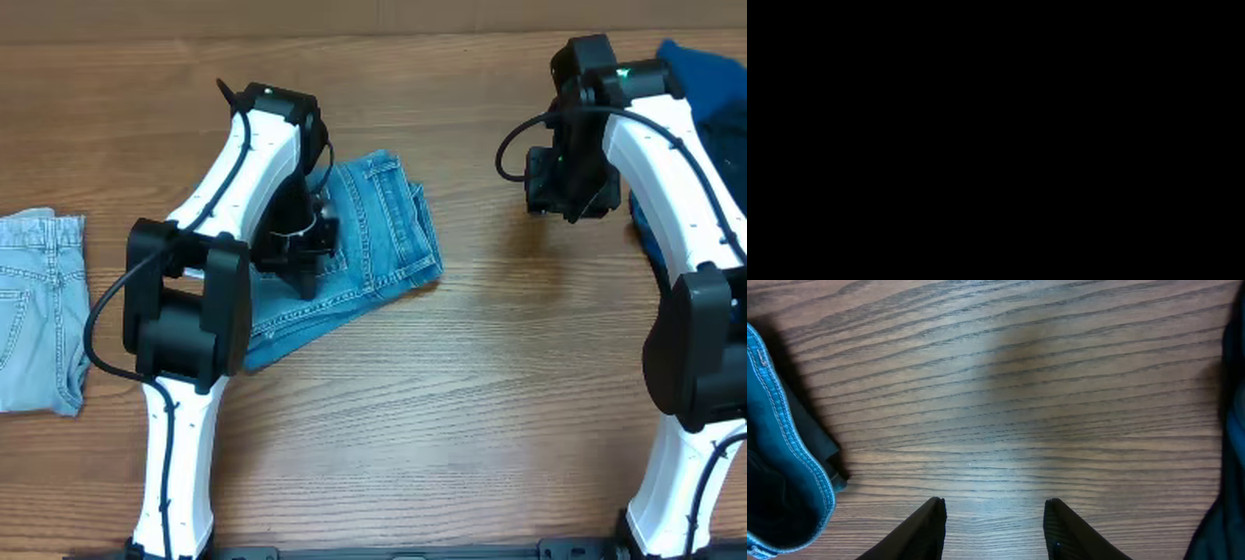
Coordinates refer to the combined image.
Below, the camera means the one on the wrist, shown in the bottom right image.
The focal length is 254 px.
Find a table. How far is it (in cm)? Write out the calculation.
Pixel: (1019, 396)
Edge pixels: (822, 420), (1219, 420)
Apparent size = 1219 − 822 = 397 px
True size ≈ 29.1 cm
Depth = focal length × true size / apparent size = 254 × 29.1 / 397 = 18.6 cm
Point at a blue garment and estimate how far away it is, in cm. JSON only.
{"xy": [793, 467], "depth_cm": 18.5}
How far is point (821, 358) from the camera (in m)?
0.178
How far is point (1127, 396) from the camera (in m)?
0.172
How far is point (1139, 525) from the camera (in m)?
0.212
